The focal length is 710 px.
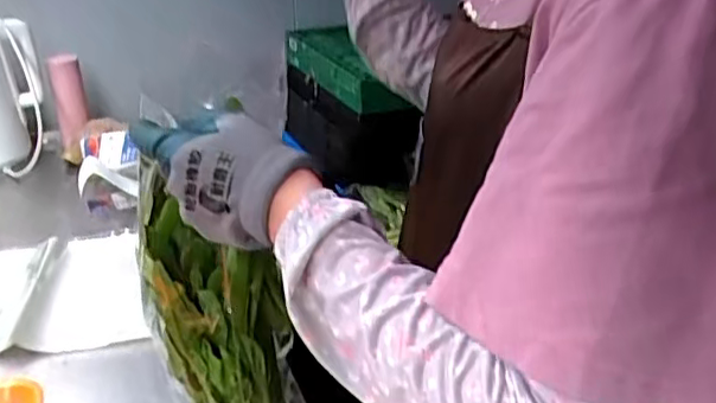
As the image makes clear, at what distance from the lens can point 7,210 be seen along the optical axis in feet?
3.964

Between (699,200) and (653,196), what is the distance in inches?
0.80

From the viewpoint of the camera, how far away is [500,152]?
0.370m

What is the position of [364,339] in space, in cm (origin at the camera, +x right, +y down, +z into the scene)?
(0.4, 7.5, 38.8)

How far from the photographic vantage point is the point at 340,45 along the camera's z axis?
1.162 meters

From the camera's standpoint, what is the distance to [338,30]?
3.740ft

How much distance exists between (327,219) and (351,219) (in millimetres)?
17

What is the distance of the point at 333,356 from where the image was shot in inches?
16.79

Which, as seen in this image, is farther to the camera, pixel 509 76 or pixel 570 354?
pixel 509 76

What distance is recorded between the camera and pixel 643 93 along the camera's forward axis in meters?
0.314

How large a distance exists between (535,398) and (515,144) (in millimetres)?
125

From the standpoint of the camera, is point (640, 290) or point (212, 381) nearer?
point (640, 290)

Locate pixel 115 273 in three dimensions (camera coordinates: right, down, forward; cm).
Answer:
(-32.4, 9.6, 95.4)

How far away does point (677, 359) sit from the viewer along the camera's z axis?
32.7cm

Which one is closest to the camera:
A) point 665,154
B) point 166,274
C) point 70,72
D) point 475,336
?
point 665,154

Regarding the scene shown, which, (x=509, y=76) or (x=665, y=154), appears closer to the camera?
(x=665, y=154)

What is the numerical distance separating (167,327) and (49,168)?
745 mm

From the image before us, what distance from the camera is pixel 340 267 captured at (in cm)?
40.2

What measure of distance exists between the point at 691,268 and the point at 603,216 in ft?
0.152

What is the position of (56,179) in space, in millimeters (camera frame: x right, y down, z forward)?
(-509, -37, 1205)

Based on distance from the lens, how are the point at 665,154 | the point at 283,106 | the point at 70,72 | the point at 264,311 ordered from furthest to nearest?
1. the point at 283,106
2. the point at 70,72
3. the point at 264,311
4. the point at 665,154

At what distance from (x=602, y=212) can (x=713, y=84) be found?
0.072 meters

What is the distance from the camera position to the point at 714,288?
1.059 ft
